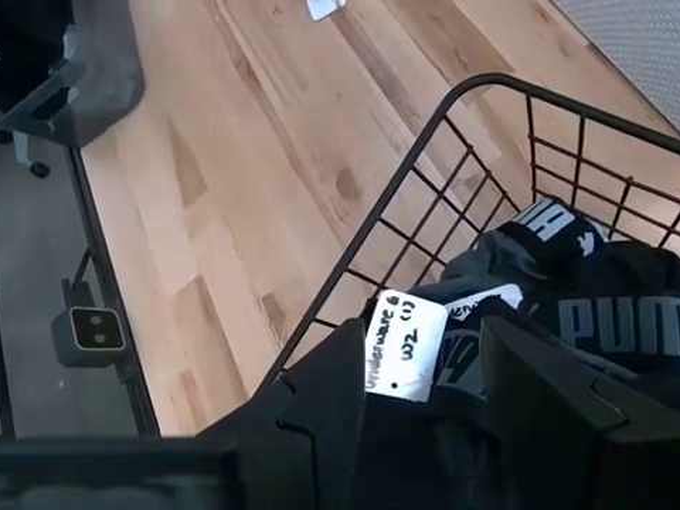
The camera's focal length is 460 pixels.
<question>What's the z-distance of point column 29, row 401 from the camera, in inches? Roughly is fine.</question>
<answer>Estimated at 75 inches.</answer>
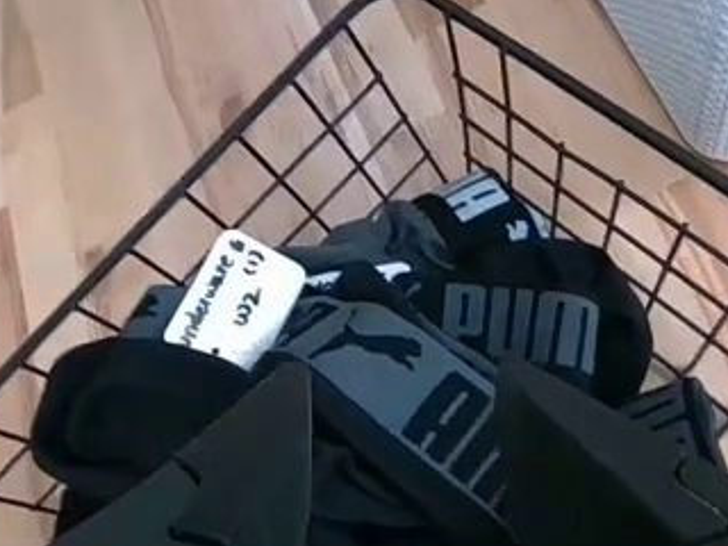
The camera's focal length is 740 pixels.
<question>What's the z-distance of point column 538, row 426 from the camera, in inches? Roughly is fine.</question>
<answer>Estimated at 3 inches.</answer>
